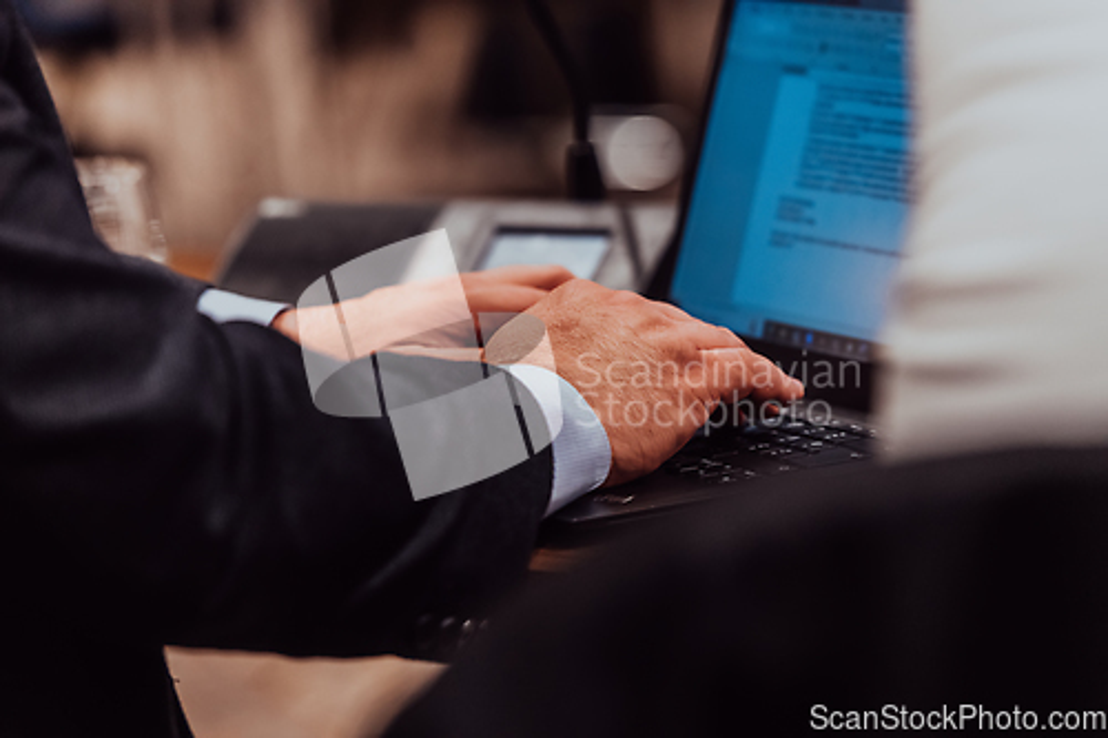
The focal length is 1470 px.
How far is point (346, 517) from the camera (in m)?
0.701
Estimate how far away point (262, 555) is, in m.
0.680
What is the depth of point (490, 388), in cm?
75.6
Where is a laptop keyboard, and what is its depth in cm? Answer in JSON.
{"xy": [772, 448], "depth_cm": 82.6}
